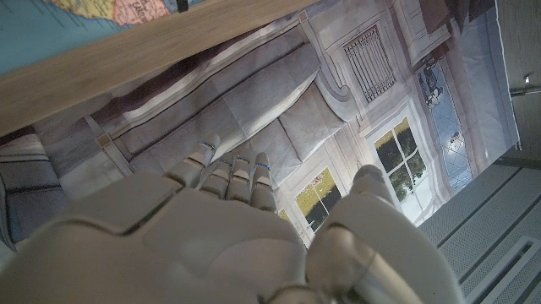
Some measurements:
### How far back from the lens is the point at x=441, y=46?
0.689 m

### Is the point at x=470, y=242 farther from the camera than the point at x=130, y=154, or is it the other way around?
The point at x=470, y=242

### Which one is more distant from the lens: the point at x=164, y=44 or the point at x=174, y=108?
The point at x=174, y=108

### is the point at x=267, y=128 closer than 0.3 m to the camera
No

### Tell me if the point at x=269, y=63 is nearer to the camera than 0.3 m.
No

### Distance from the point at x=441, y=46 to the point at x=267, y=128?
0.720 m

